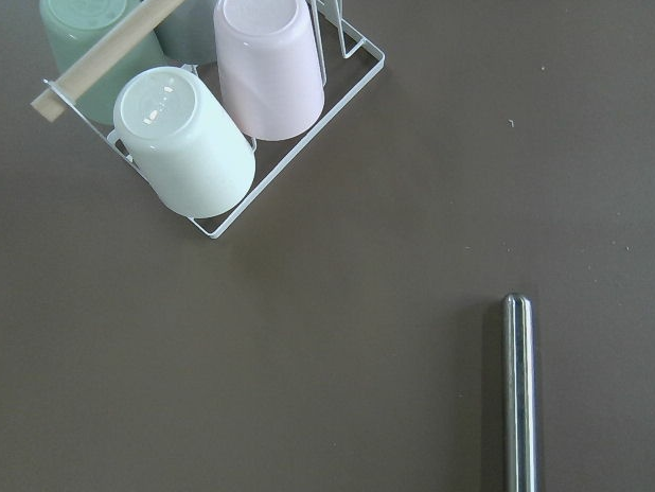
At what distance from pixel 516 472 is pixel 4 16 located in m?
0.62

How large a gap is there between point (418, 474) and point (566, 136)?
1.056 feet

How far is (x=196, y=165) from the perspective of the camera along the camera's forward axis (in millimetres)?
297

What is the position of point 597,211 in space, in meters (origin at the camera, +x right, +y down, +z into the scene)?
(0.238, -0.030, 0.434)

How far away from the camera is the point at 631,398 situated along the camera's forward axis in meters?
0.41

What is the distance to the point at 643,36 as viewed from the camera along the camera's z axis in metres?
0.47

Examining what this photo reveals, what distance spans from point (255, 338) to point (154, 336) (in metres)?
0.09

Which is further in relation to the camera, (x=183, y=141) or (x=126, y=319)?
(x=126, y=319)

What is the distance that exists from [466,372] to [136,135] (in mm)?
308

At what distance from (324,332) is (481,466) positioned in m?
0.17

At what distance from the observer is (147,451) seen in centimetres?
39.9

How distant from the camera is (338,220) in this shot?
17.09 inches

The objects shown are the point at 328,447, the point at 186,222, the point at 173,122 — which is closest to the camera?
the point at 173,122

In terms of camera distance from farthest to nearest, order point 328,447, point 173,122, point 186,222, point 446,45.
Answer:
1. point 446,45
2. point 186,222
3. point 328,447
4. point 173,122

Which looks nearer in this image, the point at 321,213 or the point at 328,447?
the point at 328,447

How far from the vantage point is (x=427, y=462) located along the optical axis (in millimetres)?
395

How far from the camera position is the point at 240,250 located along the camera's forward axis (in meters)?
0.43

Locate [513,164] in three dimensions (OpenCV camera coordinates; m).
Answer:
(0.167, -0.073, 0.443)

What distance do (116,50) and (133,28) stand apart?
0.02 metres

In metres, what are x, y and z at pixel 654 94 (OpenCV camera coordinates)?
(0.303, -0.140, 0.454)

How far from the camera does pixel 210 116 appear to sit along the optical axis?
0.942 feet

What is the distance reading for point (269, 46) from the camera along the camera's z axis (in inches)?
11.43

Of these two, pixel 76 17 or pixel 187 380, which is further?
pixel 187 380
